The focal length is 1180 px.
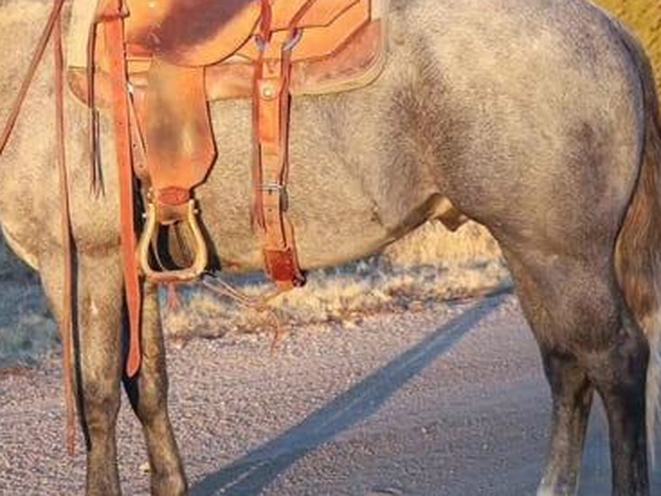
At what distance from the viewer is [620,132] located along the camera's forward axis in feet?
14.0

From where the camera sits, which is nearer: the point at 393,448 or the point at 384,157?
the point at 384,157

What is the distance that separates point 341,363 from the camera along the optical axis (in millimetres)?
7932

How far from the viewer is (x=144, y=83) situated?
165 inches

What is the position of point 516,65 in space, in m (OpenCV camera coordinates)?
(0.63, -0.63, 4.15)

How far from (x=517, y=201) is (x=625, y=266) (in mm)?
604

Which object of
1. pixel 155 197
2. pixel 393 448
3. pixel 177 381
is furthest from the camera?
pixel 177 381

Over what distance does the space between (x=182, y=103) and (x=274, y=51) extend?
374 mm

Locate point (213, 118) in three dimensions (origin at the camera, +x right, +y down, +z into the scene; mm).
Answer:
(-420, -467, 4209)

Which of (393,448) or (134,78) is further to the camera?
(393,448)

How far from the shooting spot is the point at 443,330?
354 inches

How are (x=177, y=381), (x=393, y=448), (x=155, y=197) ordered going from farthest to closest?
(x=177, y=381), (x=393, y=448), (x=155, y=197)

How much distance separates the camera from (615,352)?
166 inches

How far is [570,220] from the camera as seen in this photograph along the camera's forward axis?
13.6 feet

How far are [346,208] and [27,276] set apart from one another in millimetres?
8641

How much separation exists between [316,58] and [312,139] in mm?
286

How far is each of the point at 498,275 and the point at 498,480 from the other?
6142 mm

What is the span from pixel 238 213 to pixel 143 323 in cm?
68

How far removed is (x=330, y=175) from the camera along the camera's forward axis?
13.8 feet

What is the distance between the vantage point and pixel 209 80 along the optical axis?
164 inches

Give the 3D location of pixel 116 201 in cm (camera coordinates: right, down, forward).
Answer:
(-78, -17, 425)

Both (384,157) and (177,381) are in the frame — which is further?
(177,381)

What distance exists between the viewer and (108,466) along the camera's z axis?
444cm
